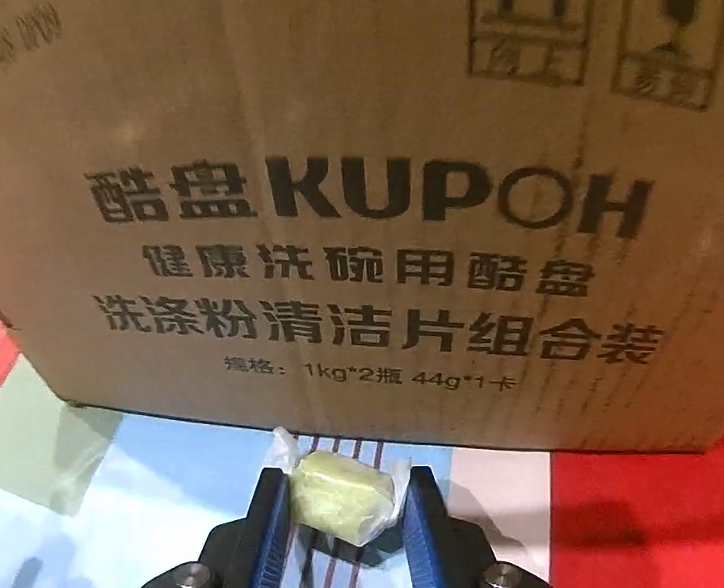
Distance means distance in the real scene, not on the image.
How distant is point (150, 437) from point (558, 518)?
13.0cm

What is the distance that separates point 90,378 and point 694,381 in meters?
0.164

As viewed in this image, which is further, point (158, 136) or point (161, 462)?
point (161, 462)

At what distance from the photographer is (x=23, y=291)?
0.350 feet

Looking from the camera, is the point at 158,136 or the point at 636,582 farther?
the point at 636,582

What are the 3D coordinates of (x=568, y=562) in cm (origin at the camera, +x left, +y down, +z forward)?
(-5.7, 7.0, 11.2)

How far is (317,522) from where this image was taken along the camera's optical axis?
10.7 cm

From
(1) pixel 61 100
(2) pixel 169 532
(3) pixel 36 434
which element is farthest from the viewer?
(3) pixel 36 434

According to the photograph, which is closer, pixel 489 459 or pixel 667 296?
pixel 667 296

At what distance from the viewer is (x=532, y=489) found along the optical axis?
128 millimetres

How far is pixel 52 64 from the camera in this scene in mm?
63

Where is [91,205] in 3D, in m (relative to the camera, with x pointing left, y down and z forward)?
(0.051, -0.018, 0.084)

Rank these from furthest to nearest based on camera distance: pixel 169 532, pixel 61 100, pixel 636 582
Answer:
pixel 169 532, pixel 636 582, pixel 61 100

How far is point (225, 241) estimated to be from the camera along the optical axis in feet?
0.288

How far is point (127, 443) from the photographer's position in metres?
0.148

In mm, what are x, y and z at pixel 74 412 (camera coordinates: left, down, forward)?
(106, 41, 158)

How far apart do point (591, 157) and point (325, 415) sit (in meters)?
0.091

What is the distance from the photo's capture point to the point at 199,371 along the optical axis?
120 mm

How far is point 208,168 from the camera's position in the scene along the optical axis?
0.252 feet

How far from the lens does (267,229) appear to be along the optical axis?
0.085 m

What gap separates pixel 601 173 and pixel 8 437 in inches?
8.00

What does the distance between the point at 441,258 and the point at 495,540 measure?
8.1cm
